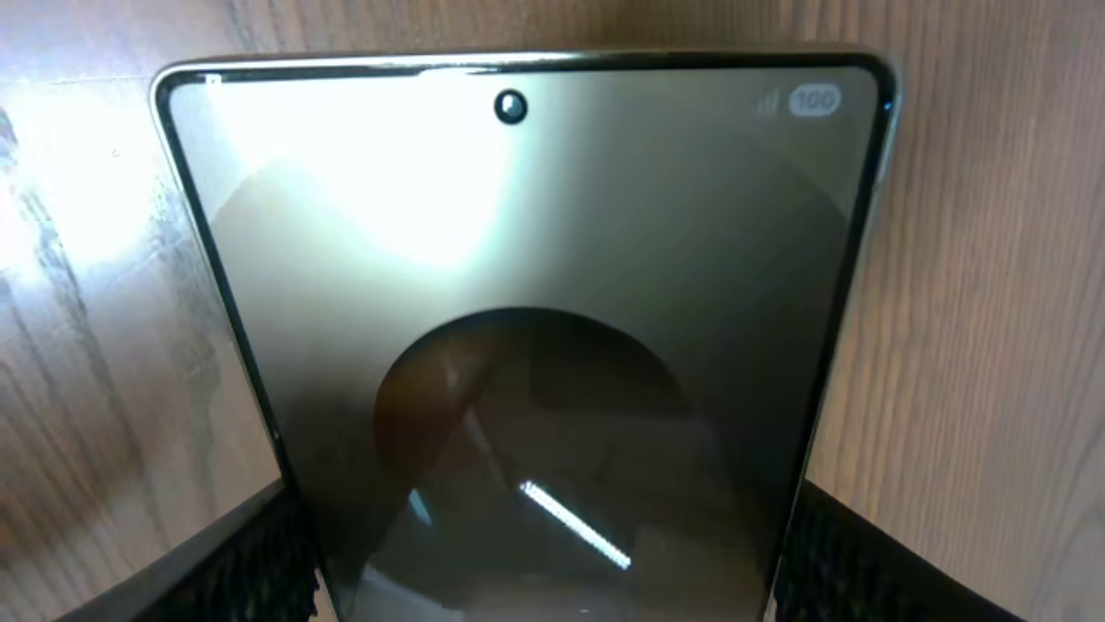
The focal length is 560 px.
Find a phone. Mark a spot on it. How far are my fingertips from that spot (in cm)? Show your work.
Where the fingertips would meet: pixel (550, 511), depth ≈ 9.5 cm
Phone: pixel (530, 239), depth ≈ 6.6 cm
Forward = object depth − fingertip depth = 6.6 − 9.5 = -2.9 cm
Right of the fingertips ≈ -0.2 cm
Down from the fingertips ≈ -4.2 cm
Straight-line distance = √(forward² + right² + down²) = √((-2.9)² + (-0.2)² + (-4.2)²) = 5.1 cm
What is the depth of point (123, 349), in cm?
17.5
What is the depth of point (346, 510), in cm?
8.5
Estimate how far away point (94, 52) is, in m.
0.150
